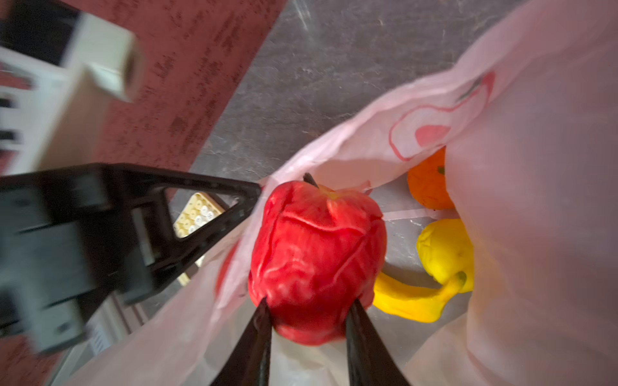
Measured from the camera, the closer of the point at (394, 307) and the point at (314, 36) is the point at (394, 307).
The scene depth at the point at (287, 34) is 45.3 cm.
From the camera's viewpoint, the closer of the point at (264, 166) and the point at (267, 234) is the point at (267, 234).
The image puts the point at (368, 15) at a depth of 37.9 cm.
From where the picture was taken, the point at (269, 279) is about 8.9 cm away.
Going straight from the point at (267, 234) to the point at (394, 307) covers 18.2 cm.
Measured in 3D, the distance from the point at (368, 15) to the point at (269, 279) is 44.6 cm.
